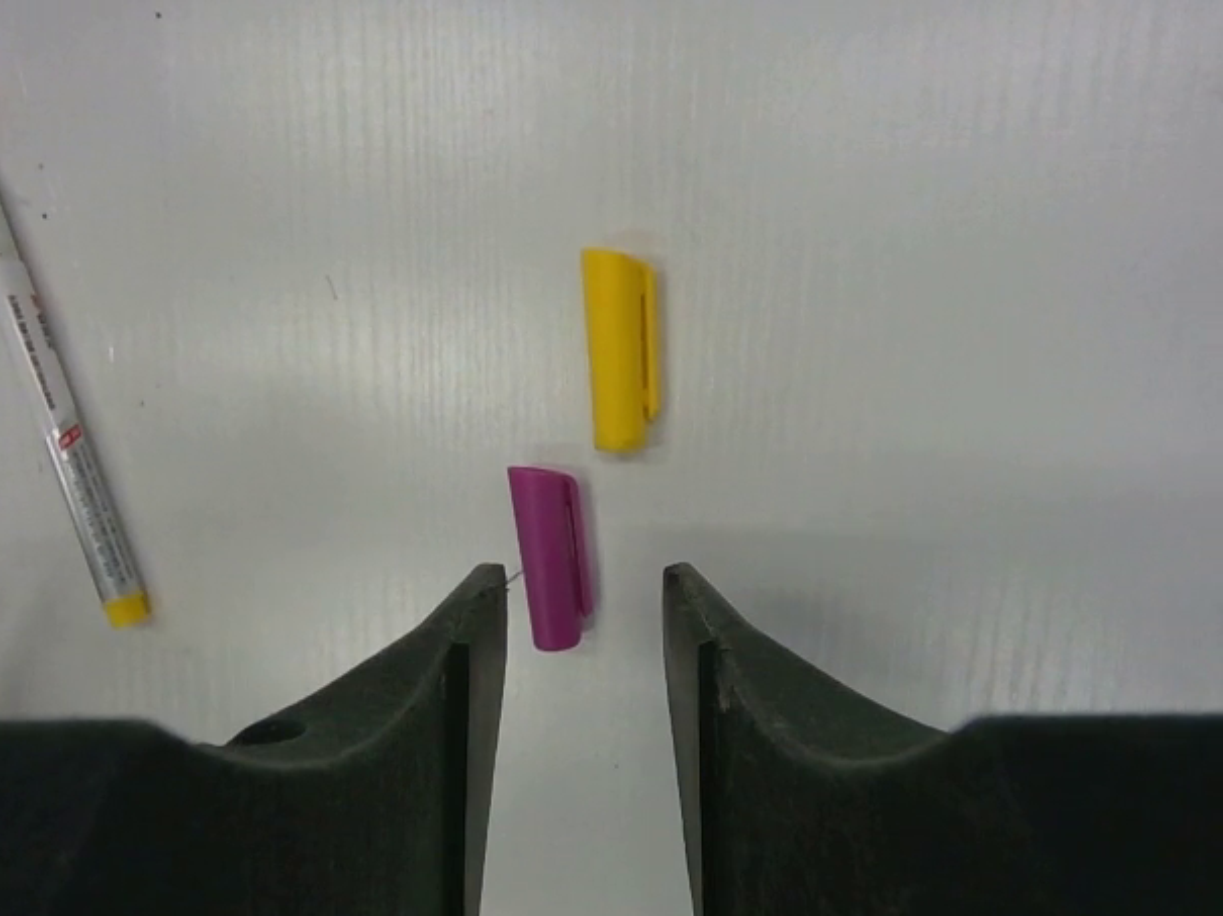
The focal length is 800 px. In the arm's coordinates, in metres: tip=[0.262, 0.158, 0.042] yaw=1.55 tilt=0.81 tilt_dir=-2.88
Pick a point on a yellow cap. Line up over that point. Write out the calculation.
Yellow cap: pixel (619, 282)
Spot straight below the gripper: (621, 551)
Error right in the picture ≈ 0.002 m
Error up in the picture ≈ 0.057 m
Picture right, in the arm's axes = (cos(yaw), sin(yaw)) = (cos(1.55), sin(1.55)) = (0.021, 1.000)
Picture up, in the arm's axes = (-sin(yaw), cos(yaw)) = (-1.000, 0.021)
Move = error right · picture right + error up · picture up = 0.002 · (0.021, 1.000) + 0.057 · (-1.000, 0.021) = (-0.057, 0.003) m
Target = tip + move = (0.262, 0.158) + (-0.057, 0.003) = (0.205, 0.161) m
Length of the move = √((-0.057)² + 0.003²) = 0.057 m
Already lined up (within 0.02 m)? 0.057 ≥ 0.02, so no
